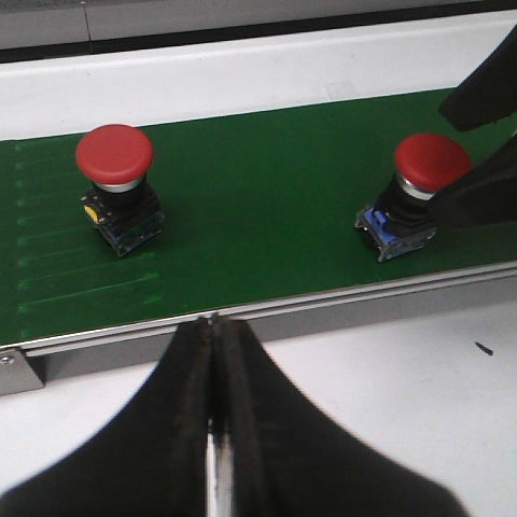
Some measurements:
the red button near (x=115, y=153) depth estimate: 256 millimeters
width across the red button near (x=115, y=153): 37 millimeters
